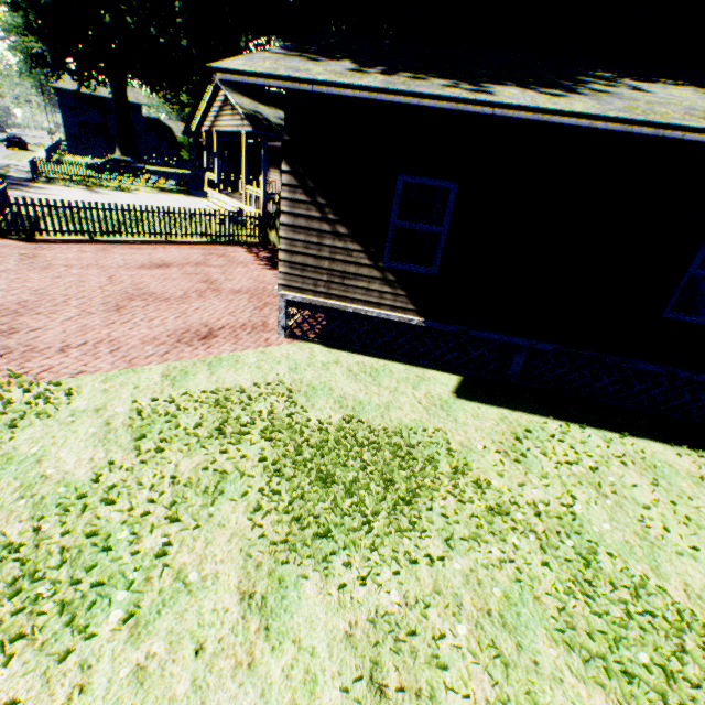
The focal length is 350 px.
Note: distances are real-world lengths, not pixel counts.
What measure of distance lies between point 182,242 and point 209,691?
580 inches

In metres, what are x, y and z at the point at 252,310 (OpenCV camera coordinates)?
(-2.55, -1.09, 9.03)

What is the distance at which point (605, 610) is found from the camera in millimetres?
3469

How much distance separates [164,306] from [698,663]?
33.1ft

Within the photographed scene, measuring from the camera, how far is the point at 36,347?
6.20 m

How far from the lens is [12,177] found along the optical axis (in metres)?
23.0

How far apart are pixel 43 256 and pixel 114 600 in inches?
455

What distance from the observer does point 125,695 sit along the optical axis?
250 cm

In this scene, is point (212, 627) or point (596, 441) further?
point (596, 441)

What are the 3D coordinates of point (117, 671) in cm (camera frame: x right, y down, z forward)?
(-174, 236, 261)

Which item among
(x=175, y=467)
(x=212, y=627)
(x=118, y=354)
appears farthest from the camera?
(x=118, y=354)

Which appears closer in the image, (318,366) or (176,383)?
(176,383)

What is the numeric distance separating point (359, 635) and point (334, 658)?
0.89ft

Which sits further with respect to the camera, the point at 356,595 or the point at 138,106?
the point at 138,106

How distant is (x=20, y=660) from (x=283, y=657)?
6.26 feet

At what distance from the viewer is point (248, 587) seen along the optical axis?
3242 millimetres

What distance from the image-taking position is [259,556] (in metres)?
3.51

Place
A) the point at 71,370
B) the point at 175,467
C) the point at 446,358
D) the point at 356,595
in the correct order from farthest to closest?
the point at 446,358 > the point at 71,370 > the point at 175,467 > the point at 356,595

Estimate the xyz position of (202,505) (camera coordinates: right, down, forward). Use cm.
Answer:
(-165, 168, 388)

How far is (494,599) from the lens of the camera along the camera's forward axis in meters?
3.44

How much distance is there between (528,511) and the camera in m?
4.47

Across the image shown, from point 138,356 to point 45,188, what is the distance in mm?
23363

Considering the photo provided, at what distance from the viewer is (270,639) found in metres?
2.92
